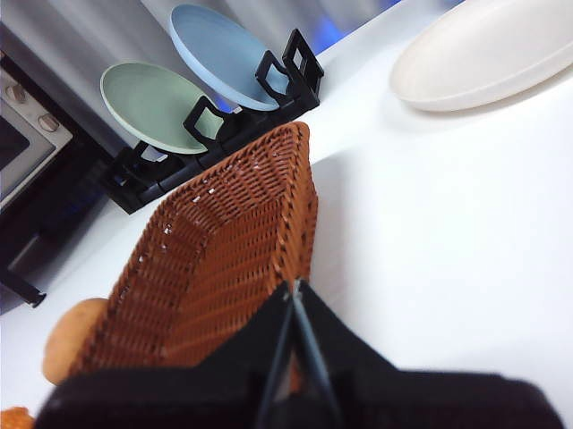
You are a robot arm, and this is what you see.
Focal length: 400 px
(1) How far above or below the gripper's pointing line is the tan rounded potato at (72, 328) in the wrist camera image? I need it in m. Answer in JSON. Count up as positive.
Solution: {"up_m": -0.135}
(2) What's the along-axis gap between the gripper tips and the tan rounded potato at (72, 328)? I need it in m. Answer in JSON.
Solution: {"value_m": 0.169}
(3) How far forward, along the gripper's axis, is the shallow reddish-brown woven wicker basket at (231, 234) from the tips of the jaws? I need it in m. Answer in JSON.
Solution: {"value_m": 0.269}
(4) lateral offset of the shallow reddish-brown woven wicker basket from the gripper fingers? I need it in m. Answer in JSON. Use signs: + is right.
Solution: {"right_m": -0.063}
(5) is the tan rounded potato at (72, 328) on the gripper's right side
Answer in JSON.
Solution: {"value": false}
